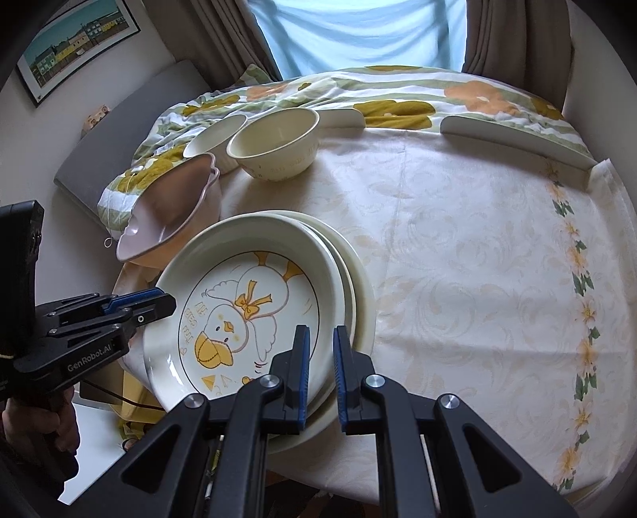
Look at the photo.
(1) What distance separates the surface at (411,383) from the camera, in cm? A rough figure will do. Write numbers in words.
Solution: Fourteen centimetres.
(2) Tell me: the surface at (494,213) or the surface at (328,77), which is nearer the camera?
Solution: The surface at (494,213).
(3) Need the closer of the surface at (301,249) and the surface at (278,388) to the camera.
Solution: The surface at (278,388).
